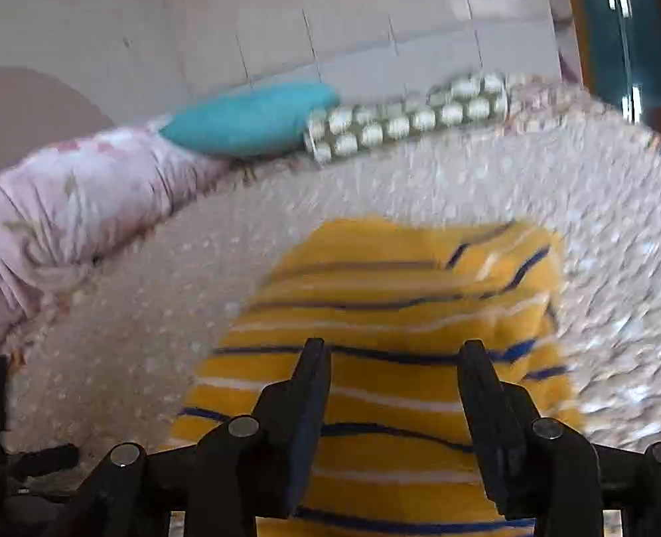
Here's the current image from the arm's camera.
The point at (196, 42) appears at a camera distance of 2.1 meters.
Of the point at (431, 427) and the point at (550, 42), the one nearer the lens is the point at (431, 427).
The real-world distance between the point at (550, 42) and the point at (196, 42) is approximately 2.0 meters.
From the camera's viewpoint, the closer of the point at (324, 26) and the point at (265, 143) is the point at (265, 143).
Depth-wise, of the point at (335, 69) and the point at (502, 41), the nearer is the point at (502, 41).
